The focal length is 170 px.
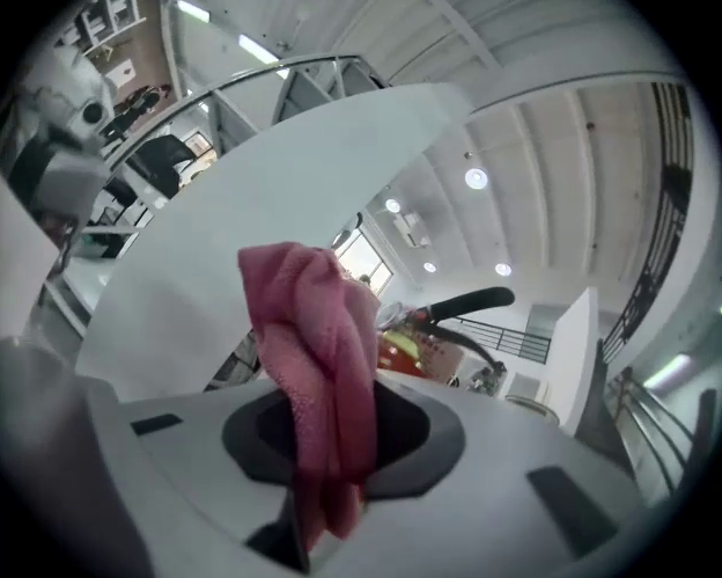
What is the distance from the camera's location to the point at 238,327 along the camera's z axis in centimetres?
29.3

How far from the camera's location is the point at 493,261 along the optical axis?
17.271ft

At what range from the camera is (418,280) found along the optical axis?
7796 mm

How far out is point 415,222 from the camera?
5749 millimetres

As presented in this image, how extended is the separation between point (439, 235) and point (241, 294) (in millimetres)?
6689

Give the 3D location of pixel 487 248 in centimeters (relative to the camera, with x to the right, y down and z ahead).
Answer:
(424.8, -133.1, 507.8)

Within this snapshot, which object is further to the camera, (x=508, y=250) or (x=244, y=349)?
(x=508, y=250)

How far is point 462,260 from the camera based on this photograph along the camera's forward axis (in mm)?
6064

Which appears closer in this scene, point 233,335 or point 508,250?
point 233,335

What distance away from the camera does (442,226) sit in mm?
5560

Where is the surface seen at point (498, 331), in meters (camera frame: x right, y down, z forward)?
(4.110, 1.300, 4.451)

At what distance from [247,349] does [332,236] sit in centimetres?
40.1

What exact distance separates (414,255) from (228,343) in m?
7.35

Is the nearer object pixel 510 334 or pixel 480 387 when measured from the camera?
pixel 480 387

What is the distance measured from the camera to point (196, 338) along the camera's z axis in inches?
9.63

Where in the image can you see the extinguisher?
(471, 302)

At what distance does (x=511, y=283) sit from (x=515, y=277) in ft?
0.85

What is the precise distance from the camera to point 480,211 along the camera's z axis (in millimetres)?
4339

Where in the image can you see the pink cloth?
(318, 373)
